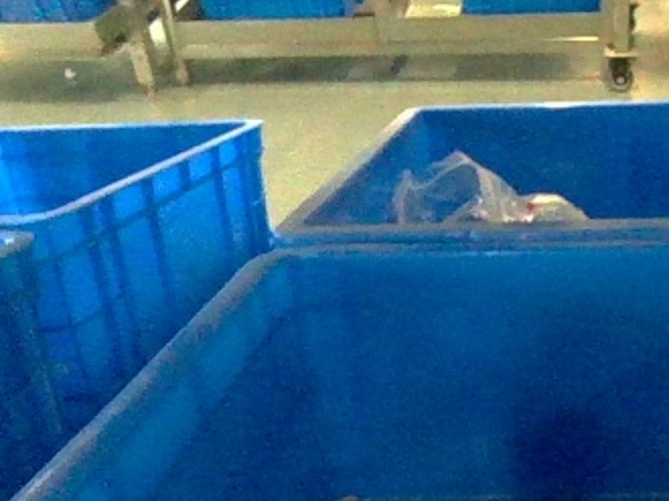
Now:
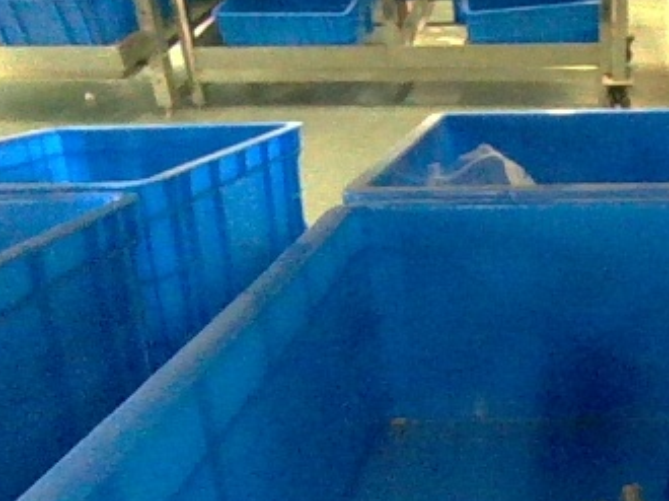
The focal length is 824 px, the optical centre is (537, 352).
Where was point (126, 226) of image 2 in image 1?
[21, 273]
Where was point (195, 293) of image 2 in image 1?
[126, 332]
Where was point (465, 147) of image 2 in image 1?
[440, 150]
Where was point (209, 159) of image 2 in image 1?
[141, 176]
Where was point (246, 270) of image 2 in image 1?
[194, 296]
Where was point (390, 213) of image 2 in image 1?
[324, 263]
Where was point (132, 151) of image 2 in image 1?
[79, 153]
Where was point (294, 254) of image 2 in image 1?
[183, 345]
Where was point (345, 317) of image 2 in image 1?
[267, 400]
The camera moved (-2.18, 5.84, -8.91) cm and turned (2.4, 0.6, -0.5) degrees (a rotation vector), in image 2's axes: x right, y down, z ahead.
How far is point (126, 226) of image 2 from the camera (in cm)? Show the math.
Same point in image 1: (21, 273)
Lens distortion: small
Without the rotation = (21, 273) rotated by (-2.4, -0.6, 0.5) degrees = (11, 303)
Disparity in x = 11 - 126 = -115 px
Pixels from centre = 11 - 537 = -526 px
Depth = (focal length * move right - pixels from centre * move ahead) / disparity = (824 * (-2.18) - (-526) * (-8.91)) / (-115) = (-1796.32 - 4686.66) / (-115) = -6482.98 / (-115) = 56.4 cm
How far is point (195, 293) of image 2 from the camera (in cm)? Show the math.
Same point in image 1: (126, 332)
Lens distortion: small
Without the rotation = (126, 332) rotated by (-2.4, -0.6, 0.5) degrees = (115, 363)
Disparity in x = 115 - 195 = -80 px
Pixels from centre = 115 - 537 = -422 px
Depth = (focal length * move right - pixels from centre * move ahead) / disparity = (824 * (-2.18) - (-422) * (-8.91)) / (-80) = (-1796.32 - 3760.02) / (-80) = -5556.34 / (-80) = 69.5 cm
